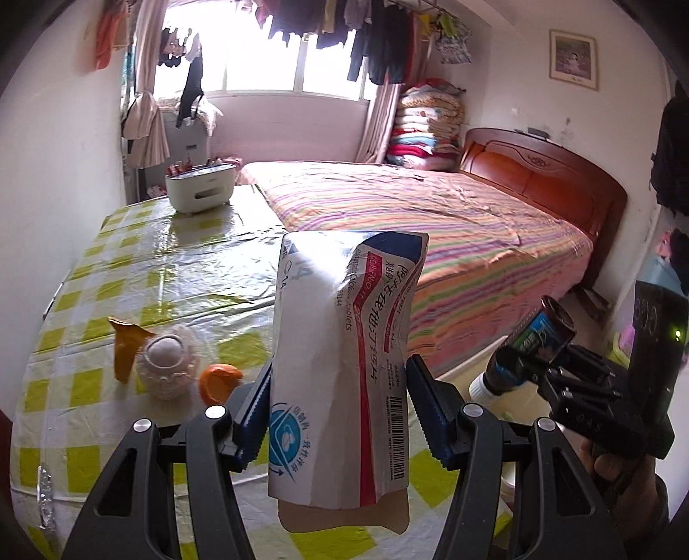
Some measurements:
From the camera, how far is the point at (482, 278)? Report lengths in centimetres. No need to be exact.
around 54 centimetres
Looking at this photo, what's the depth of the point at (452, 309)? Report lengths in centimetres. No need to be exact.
around 51 centimetres
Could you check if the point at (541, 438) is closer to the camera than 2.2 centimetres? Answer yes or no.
no
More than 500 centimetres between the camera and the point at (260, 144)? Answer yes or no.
no
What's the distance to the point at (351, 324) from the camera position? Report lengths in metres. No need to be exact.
around 0.09 metres
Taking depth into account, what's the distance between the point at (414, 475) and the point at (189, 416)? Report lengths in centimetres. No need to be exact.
around 22 centimetres
